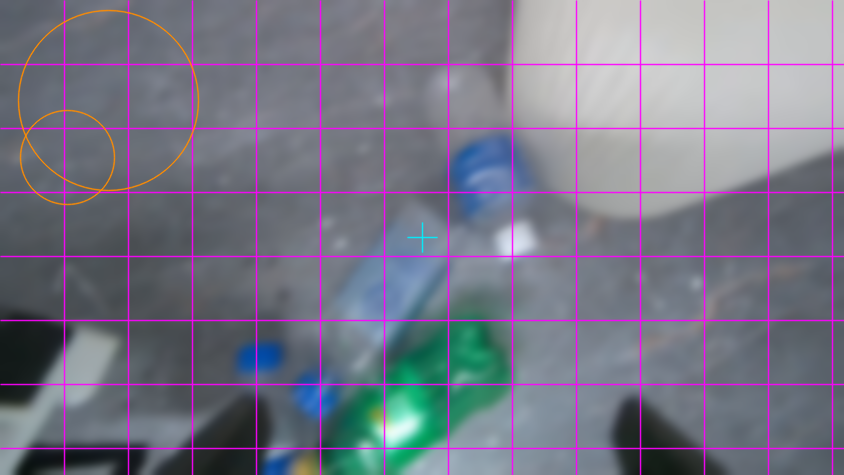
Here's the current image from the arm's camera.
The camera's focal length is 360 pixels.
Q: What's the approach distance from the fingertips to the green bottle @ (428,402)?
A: 9.8 centimetres.
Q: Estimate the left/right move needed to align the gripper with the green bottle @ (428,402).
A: 0.7 centimetres to the left.
